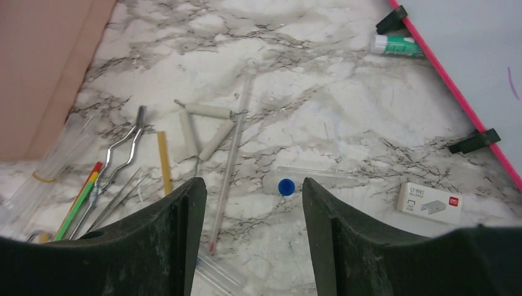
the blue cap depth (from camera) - 0.21 m
